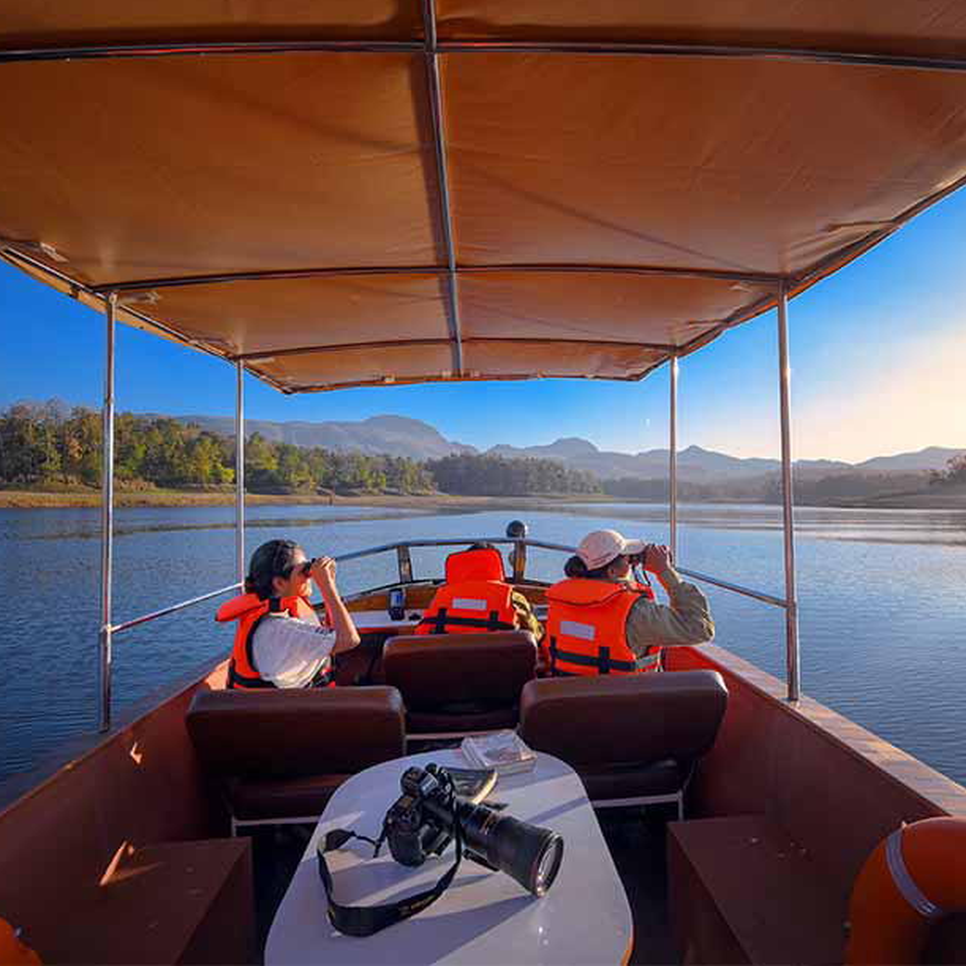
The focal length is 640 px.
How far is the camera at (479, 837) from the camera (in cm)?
115.7
